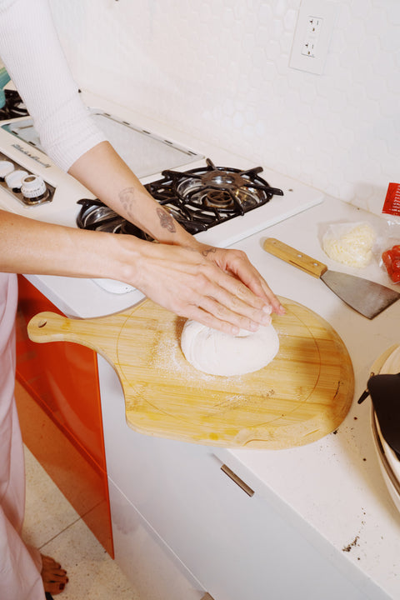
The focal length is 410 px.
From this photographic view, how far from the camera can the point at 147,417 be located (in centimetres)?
54

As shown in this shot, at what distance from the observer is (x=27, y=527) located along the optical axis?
51.6 inches

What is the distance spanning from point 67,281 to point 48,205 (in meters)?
0.27

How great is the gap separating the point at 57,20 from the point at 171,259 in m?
1.54

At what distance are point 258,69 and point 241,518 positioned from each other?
3.30ft

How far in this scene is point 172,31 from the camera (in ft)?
3.96

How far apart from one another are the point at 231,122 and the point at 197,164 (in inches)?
6.5

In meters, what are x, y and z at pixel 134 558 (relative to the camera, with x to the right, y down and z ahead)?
(-0.16, 0.65, 1.04)

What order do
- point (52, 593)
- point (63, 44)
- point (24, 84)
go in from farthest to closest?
point (63, 44) > point (52, 593) > point (24, 84)

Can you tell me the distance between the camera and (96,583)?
122 cm

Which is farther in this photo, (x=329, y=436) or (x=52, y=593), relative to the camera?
(x=52, y=593)

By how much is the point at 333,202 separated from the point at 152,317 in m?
0.60

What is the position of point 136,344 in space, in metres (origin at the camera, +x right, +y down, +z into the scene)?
(-0.10, 0.07, 0.64)

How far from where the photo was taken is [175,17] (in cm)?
118

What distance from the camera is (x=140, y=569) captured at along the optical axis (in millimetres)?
1033

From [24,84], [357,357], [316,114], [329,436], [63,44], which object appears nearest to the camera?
[329,436]

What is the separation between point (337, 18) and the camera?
2.82 feet

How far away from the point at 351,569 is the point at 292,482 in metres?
0.10

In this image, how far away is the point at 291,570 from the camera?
1.77 feet

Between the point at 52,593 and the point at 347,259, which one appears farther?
the point at 52,593

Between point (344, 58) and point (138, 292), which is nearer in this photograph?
point (138, 292)

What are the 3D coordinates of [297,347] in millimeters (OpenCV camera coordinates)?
(152, 74, 646)

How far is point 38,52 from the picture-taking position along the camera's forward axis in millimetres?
760
